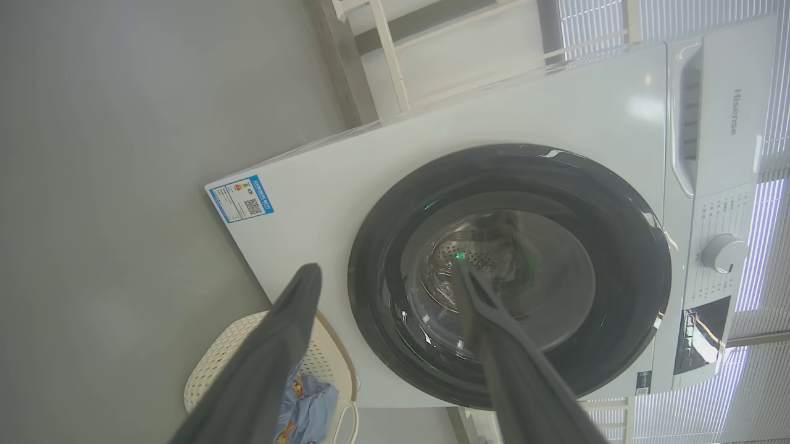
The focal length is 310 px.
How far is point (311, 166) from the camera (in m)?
0.435
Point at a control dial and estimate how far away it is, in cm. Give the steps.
Position in the image: (723, 253)
Edges: (717, 272), (731, 233)
Size in the image = √((731 - 717)² + (272 - 233)²) = 41 px
Actual size ≈ 5.8 cm
Depth = focal length × actual size / size in the image = 310 × 5.8 / 41 = 43.9 cm
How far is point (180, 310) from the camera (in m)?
0.463
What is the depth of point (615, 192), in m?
0.362
